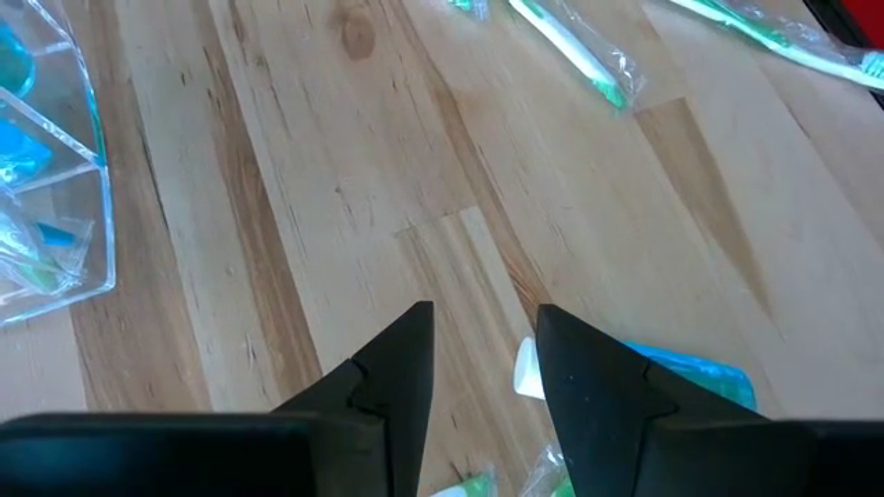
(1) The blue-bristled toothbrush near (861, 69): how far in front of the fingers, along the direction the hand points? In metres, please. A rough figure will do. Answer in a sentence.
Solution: To be level with the blue-bristled toothbrush near (861, 69), the gripper must still advance 0.16 metres.
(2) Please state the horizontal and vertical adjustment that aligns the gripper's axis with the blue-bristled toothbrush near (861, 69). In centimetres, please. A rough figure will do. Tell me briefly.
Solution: You'd move 21 centimetres right and 7 centimetres up.
